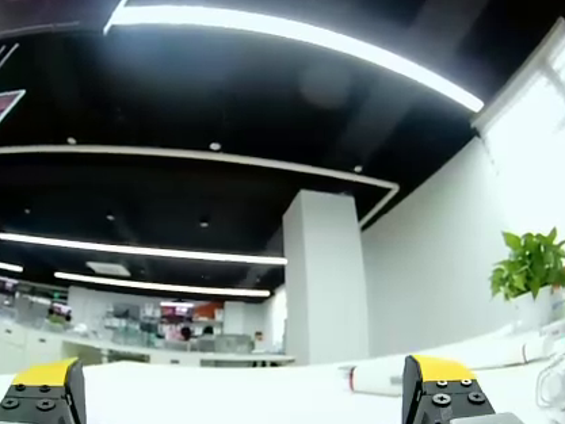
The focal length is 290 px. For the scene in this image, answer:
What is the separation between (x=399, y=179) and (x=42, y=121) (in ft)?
12.962

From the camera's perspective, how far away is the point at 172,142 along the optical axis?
2.564 metres

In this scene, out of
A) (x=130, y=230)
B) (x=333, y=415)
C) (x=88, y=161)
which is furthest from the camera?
(x=130, y=230)

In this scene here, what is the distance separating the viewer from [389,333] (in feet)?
10.359

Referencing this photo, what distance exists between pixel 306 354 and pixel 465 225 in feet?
6.467

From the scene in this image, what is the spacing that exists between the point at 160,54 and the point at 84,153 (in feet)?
4.605

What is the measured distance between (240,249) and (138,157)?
229.7 cm

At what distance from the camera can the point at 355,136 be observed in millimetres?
2690

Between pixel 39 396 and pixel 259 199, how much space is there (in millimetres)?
3370

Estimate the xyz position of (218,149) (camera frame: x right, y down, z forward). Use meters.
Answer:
(-0.610, -0.615, 2.721)

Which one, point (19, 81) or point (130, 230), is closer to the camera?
point (19, 81)

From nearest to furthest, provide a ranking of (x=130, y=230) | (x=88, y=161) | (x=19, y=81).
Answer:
1. (x=19, y=81)
2. (x=88, y=161)
3. (x=130, y=230)

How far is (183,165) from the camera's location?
9.186 feet

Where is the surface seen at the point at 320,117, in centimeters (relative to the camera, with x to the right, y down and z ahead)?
(35.9, -85.1, 248.8)

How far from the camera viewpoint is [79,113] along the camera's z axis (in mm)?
2032

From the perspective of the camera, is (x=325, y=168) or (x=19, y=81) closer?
(x=19, y=81)

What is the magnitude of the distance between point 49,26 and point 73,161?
9.324 feet

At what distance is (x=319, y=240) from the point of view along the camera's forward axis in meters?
2.936

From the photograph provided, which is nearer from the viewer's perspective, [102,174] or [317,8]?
[317,8]

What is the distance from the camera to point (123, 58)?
174.1 cm

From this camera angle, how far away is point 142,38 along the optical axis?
164.3 centimetres

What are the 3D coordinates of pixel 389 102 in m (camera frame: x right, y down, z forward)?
(0.992, -0.985, 2.345)

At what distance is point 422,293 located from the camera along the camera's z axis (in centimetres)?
283.3
